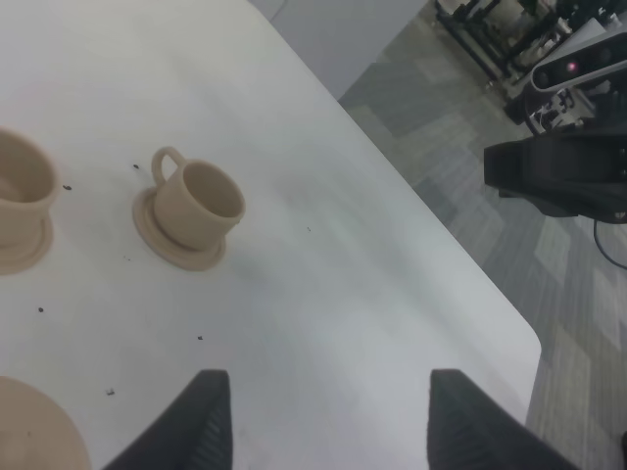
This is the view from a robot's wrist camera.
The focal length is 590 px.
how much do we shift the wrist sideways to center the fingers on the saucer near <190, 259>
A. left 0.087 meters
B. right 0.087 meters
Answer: A
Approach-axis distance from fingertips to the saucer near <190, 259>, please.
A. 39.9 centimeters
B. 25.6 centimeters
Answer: B
